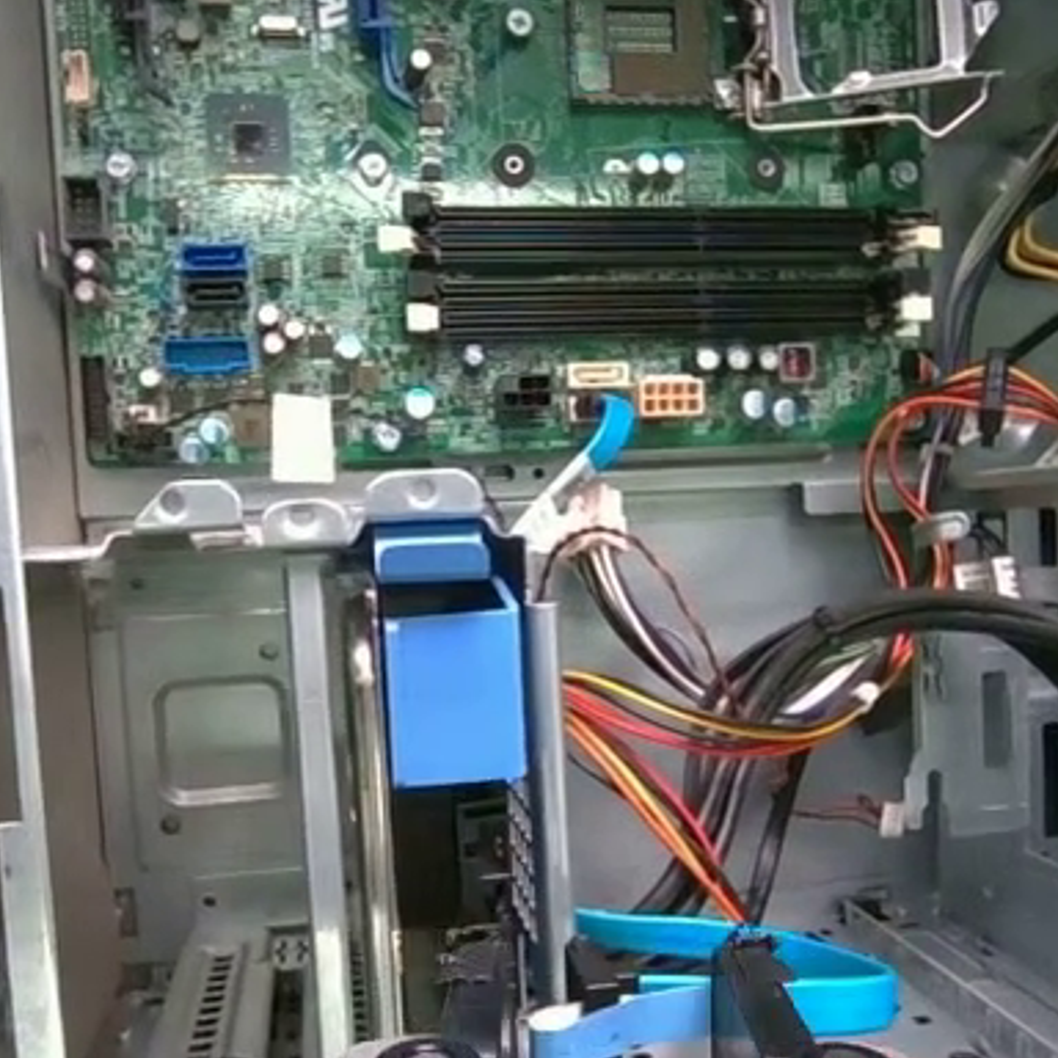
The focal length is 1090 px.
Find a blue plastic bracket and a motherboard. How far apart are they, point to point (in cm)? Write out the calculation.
Blue plastic bracket: pixel (844, 990), depth ≈ 16.2 cm
Motherboard: pixel (414, 177), depth ≈ 30.1 cm
Gap across the image ≈ 19.1 cm
Depth gap = 30.1 − 16.2 = 13.9 cm
Distance = √(gap across the image² + depth gap²) = √(19.1² + 13.9²) = 23.6 cm
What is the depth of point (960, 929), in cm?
33.6
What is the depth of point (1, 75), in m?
0.236
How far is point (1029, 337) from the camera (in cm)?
34.7
